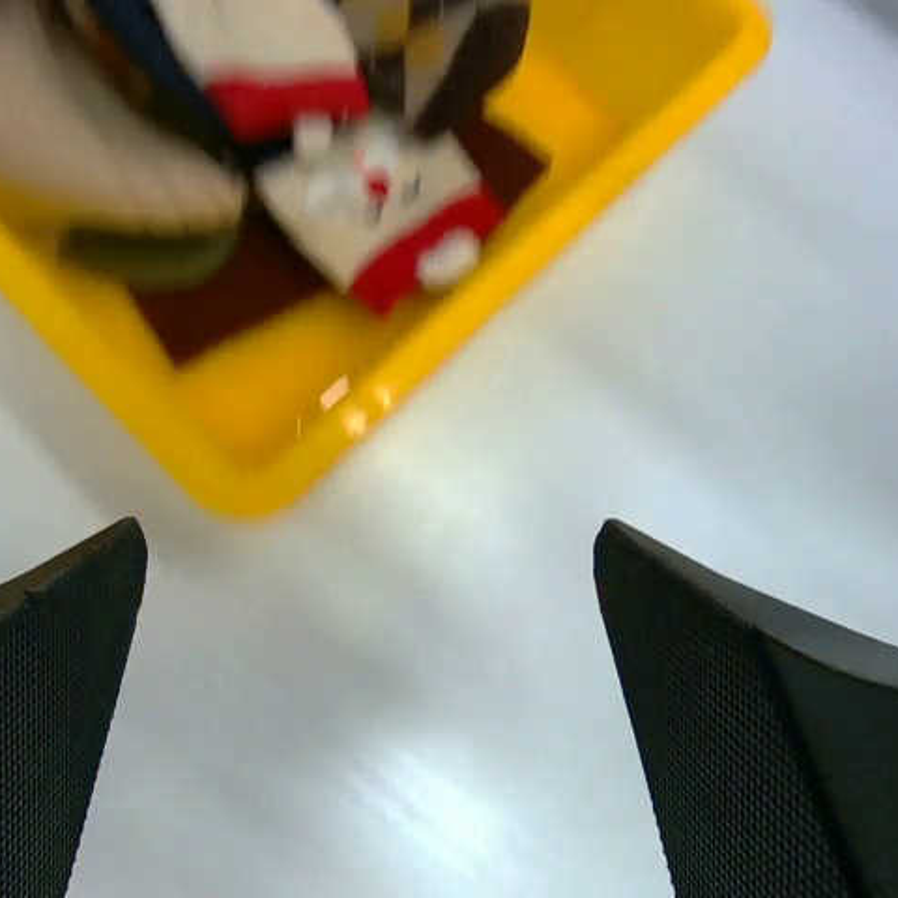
**Question:** Splitting the image down the middle, would the right piece hold less or more of the yellow tray located at (618, 75) than the left piece?
**Answer:** more

**Question:** Which direction, right or left, would you tug the sock located at (40, 126) to get it farther from the middle of the image?
**Answer:** left

**Question:** Is the sock located at (40, 126) lost if only the right half of the frame is kept?
**Answer:** yes

